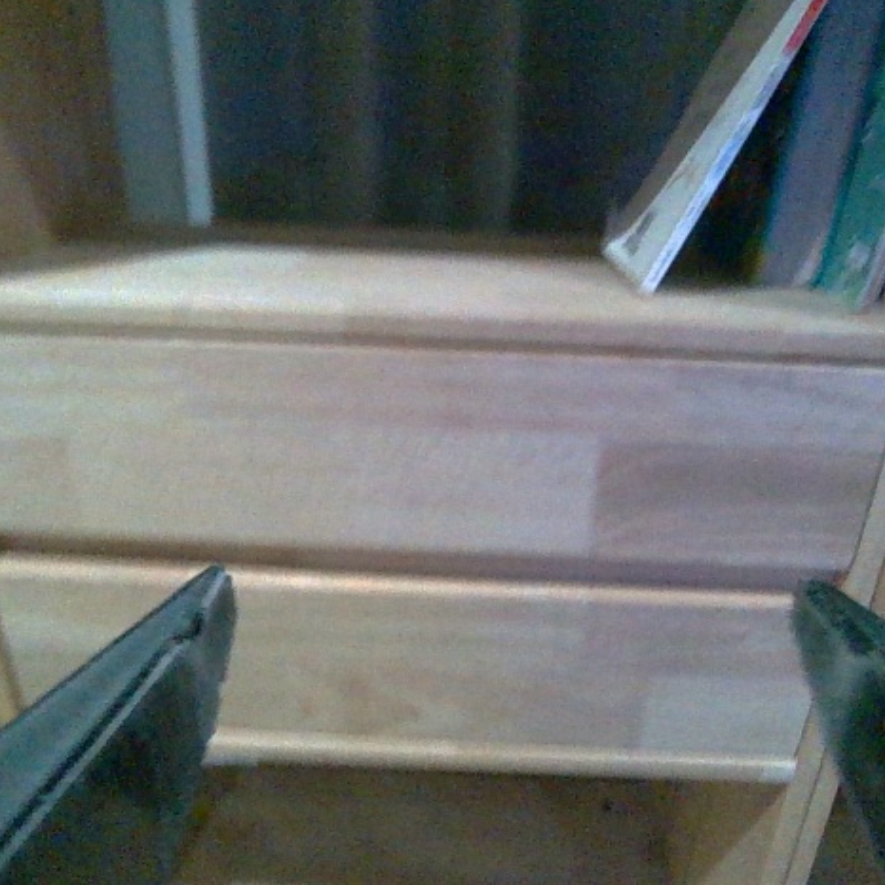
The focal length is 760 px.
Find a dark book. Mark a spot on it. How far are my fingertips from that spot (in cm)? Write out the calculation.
Where the fingertips would meet: pixel (510, 599), depth: about 10.2 cm
Dark book: pixel (825, 126), depth: about 44.8 cm
Forward = object depth - fingertip depth = 44.8 - 10.2 = 34.6 cm
Right of the fingertips: about 21.9 cm
Down from the fingertips: about -20.9 cm
Distance = sqrt(forward^2 + right^2 + down^2) = sqrt(34.6^2 + 21.9^2 + (-20.9)^2) = 46.0 cm
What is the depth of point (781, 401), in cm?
42.2
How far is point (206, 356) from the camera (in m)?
0.421
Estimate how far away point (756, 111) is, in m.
0.429
